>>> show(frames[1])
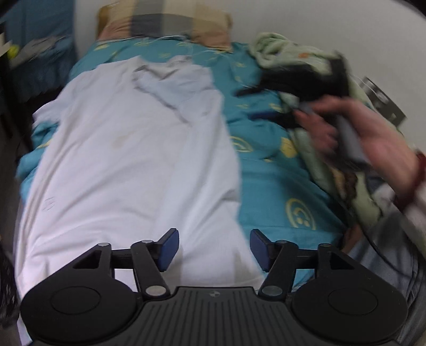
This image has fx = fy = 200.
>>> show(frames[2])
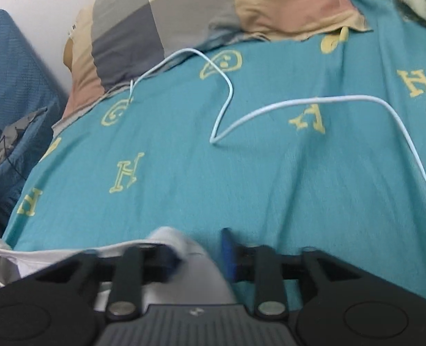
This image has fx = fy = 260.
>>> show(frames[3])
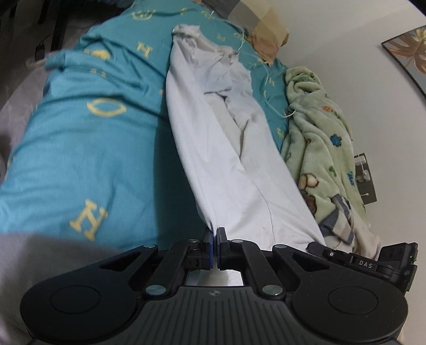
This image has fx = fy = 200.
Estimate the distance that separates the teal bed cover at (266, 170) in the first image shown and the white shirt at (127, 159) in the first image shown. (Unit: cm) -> 25.1 centimetres
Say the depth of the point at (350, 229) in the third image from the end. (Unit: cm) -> 33.7 centimetres
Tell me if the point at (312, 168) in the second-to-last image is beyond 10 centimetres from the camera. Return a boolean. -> true
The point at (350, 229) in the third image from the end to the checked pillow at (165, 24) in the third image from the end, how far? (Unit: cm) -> 112.4 centimetres
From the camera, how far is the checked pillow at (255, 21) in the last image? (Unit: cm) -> 81.1 centimetres
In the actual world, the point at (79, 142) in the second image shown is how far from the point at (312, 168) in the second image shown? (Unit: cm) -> 36.9 centimetres
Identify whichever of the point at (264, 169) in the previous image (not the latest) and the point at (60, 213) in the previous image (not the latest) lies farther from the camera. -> the point at (60, 213) in the previous image (not the latest)
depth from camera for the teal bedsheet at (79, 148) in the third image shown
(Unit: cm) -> 23.7 centimetres
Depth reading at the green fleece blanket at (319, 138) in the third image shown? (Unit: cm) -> 56.7 centimetres
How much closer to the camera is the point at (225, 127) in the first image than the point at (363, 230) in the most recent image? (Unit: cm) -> 8.5 centimetres
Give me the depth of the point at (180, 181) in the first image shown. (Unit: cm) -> 29.1 centimetres
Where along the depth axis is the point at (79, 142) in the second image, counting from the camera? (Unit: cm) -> 39.0 centimetres
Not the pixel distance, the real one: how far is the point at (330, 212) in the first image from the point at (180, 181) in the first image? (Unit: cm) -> 31.4 centimetres
